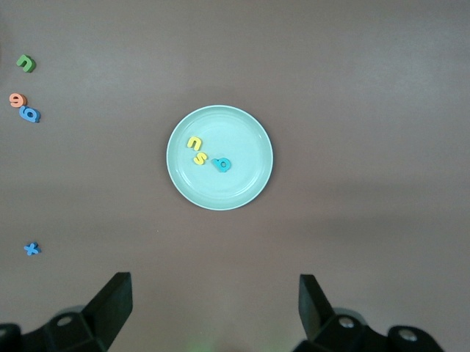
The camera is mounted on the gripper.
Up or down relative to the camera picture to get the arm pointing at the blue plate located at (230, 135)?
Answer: up
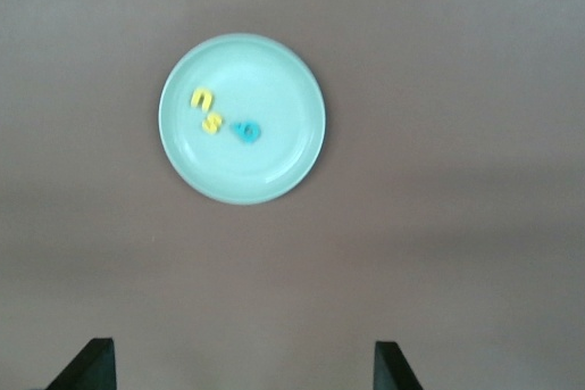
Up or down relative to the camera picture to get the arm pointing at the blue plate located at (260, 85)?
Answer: up
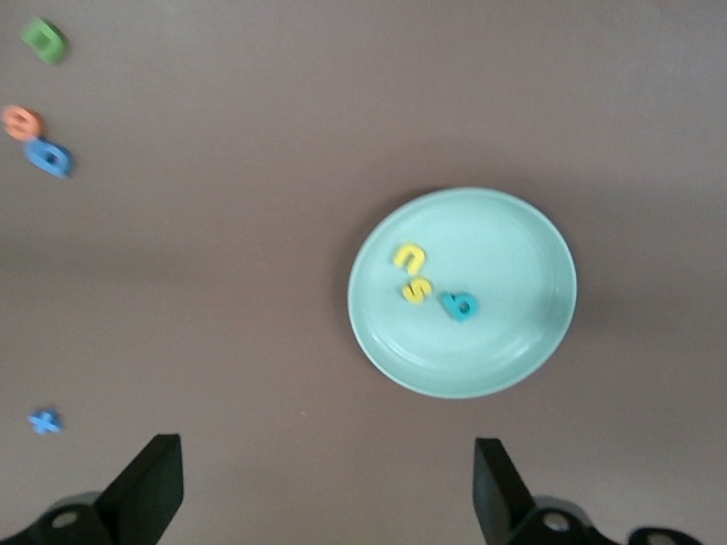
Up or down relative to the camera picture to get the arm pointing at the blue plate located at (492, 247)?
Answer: up
